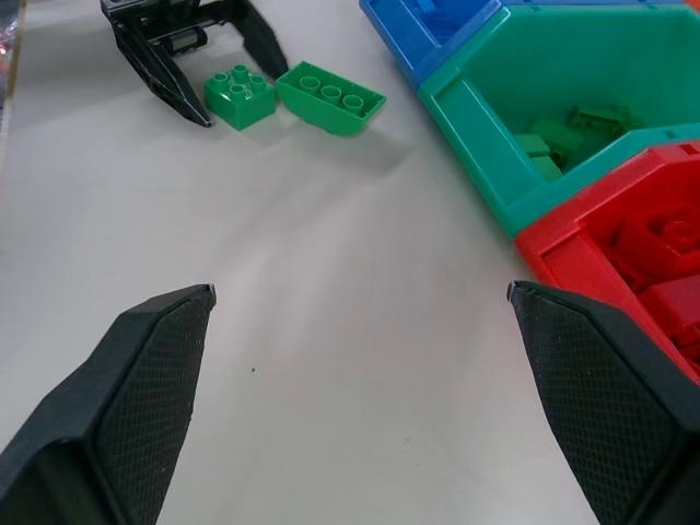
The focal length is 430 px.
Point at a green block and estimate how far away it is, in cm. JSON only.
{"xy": [331, 103], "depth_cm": 26.1}
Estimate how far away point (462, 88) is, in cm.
24.2
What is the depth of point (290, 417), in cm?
17.9
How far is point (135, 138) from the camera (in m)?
0.269
